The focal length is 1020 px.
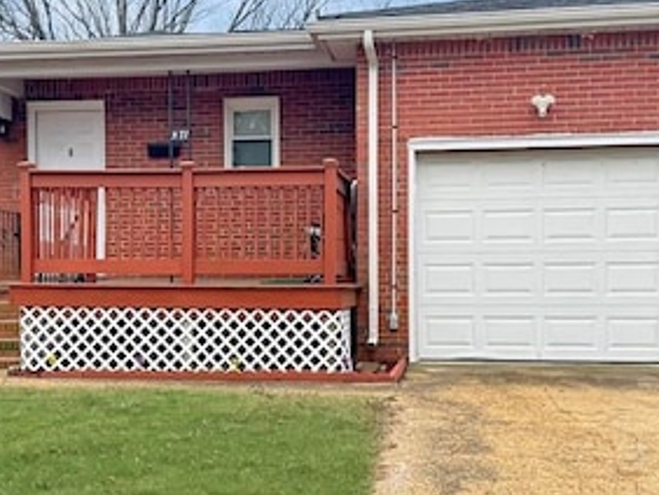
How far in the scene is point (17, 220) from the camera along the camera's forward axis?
12.7 m

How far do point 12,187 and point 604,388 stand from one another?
7678 millimetres

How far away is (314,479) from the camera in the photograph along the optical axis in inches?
217

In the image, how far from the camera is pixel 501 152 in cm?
1042

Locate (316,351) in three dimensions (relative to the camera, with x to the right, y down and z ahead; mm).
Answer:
(-131, 1012, 9829)

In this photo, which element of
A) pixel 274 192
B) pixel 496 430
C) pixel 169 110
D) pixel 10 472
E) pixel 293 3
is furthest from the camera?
pixel 293 3

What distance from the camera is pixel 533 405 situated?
319 inches

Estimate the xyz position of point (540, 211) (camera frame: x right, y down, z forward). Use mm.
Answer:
(2125, -358, 10402)

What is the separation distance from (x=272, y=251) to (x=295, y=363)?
44.1 inches

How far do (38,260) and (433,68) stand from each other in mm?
4400

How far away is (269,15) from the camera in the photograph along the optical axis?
27.7 meters

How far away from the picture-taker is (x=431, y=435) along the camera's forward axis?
6966 mm

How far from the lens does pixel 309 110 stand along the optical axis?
12076mm

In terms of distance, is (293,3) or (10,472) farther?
(293,3)

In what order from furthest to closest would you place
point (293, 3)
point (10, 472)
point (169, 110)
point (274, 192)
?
point (293, 3), point (169, 110), point (274, 192), point (10, 472)

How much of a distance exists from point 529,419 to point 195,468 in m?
2.94

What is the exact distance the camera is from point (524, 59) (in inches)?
407

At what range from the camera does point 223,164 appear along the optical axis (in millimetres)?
12196

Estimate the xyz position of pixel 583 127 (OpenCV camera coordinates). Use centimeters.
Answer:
(249, -118, 1020)

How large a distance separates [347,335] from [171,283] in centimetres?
184

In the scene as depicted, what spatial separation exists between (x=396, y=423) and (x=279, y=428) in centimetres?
98

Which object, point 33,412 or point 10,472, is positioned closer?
point 10,472

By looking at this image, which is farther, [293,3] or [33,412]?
[293,3]
